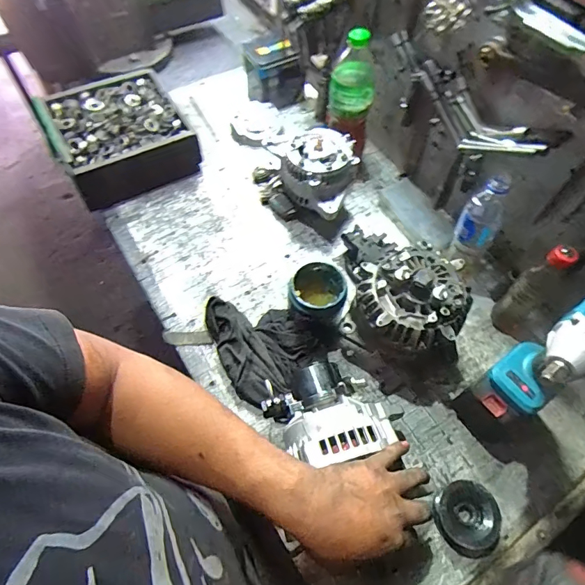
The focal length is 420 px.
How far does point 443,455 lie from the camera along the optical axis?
24.38 inches

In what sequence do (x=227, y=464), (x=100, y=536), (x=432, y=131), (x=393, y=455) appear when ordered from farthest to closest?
(x=432, y=131) → (x=393, y=455) → (x=227, y=464) → (x=100, y=536)

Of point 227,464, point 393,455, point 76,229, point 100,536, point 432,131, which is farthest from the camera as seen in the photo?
point 76,229

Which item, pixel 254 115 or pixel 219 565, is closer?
pixel 219 565

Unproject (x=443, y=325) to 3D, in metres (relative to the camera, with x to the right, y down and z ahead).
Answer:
(0.197, 0.043, 0.550)

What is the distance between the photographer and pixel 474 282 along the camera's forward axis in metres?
0.77

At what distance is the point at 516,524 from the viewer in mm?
579

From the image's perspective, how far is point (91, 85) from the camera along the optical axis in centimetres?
87.3

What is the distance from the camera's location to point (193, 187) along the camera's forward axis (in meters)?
0.86

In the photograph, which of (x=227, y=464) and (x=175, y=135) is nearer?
(x=227, y=464)

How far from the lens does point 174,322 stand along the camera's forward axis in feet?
2.33

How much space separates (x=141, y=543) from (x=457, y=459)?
1.584ft

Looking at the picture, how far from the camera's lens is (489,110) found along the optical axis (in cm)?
65.6

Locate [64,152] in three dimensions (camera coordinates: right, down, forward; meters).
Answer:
(-0.413, -0.254, 0.764)

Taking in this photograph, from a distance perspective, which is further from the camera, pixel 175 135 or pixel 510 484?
pixel 175 135

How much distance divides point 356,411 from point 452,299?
0.19 metres

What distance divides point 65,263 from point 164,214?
47.16 inches

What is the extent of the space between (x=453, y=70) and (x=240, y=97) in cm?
49.3

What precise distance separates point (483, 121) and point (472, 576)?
2.143ft

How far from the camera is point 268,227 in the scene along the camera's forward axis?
0.82 meters

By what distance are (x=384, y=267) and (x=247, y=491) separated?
336 mm

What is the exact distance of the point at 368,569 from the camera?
21.57 inches

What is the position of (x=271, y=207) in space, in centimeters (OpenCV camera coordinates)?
(-4.2, -17.0, 84.0)
